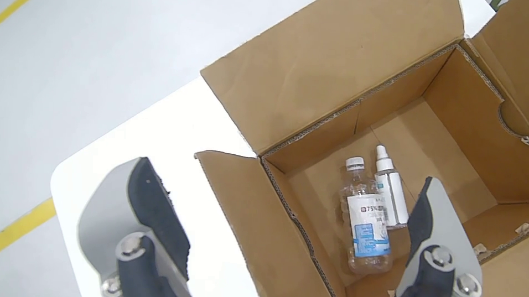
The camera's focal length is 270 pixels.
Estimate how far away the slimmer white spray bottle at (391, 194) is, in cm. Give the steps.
Physical size ≈ 13.9 cm
Endpoints: (379, 145), (400, 227)
Size in the image = √((400 - 379)² + (227 - 145)²) = 85 px
Depth = focal length · physical size / size in the image = 270 · 13.9 / 85 = 44.2 cm
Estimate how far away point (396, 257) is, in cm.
43.3
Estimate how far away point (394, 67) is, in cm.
32.4
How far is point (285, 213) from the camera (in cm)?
32.8
